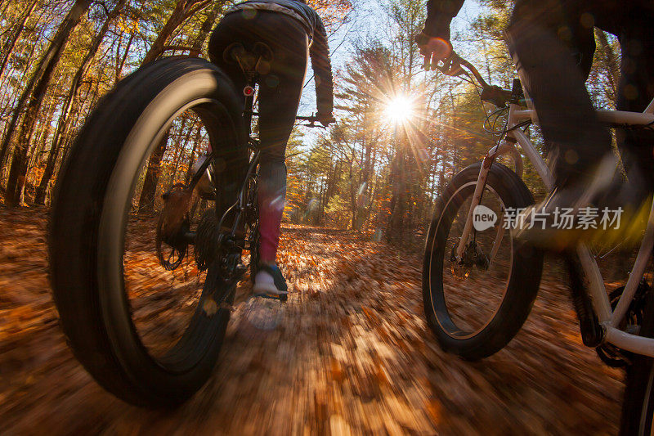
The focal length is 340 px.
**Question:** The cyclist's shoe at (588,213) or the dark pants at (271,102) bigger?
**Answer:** Looks like the dark pants.

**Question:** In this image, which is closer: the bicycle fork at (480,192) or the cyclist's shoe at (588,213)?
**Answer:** It looks like the cyclist's shoe is nearer.

